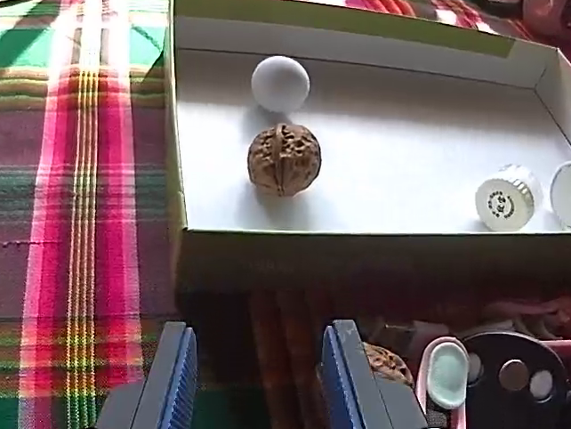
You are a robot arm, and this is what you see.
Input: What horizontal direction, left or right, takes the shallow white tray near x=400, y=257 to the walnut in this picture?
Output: Left
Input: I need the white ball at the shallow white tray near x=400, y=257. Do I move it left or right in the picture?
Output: Right
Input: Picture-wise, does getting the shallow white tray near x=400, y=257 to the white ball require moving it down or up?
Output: Up
